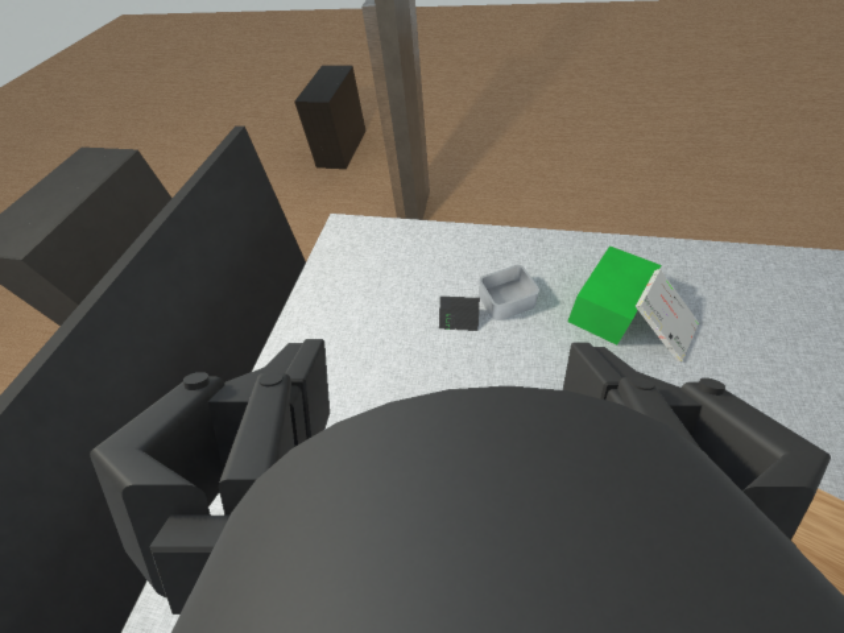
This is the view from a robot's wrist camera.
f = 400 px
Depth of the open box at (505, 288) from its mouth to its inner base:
3.5 cm
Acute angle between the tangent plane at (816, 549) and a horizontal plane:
0°
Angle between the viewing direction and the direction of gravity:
36°
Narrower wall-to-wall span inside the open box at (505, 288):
6.4 cm
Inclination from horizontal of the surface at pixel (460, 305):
46°
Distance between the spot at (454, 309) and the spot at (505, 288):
11.3 cm
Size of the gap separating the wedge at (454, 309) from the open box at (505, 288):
1.4 cm
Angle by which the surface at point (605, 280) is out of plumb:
90°
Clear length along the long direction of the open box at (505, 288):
7.6 cm
